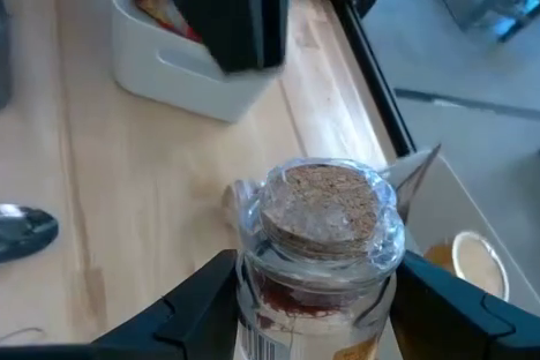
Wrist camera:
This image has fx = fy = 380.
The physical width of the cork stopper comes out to 26 mm.
